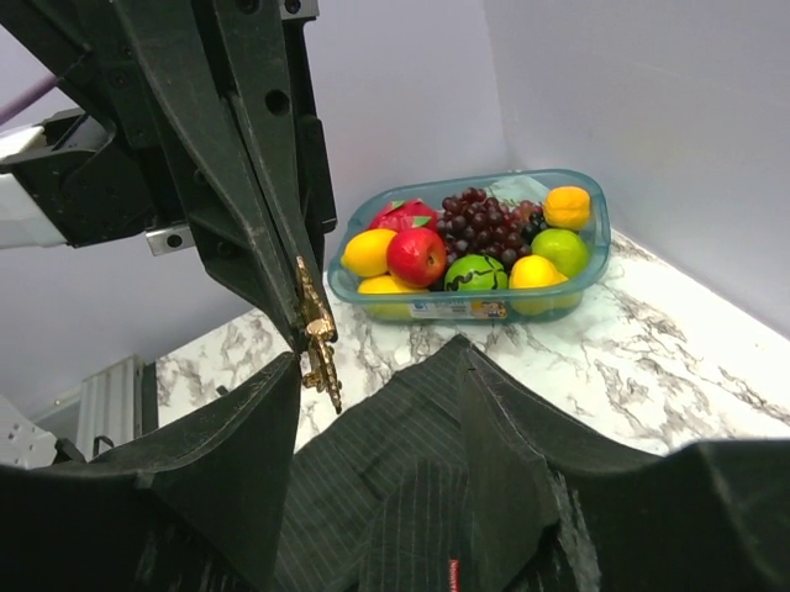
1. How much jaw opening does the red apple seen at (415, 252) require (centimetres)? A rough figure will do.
Maybe 8 cm.
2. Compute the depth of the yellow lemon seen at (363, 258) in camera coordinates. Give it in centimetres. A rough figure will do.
Roughly 67 cm from the viewpoint.
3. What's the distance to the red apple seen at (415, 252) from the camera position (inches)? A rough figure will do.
It's roughly 24 in from the lens.
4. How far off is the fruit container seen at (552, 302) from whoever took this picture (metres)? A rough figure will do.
It's about 0.58 m away.
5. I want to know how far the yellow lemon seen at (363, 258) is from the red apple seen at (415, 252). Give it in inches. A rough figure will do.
roughly 3 in
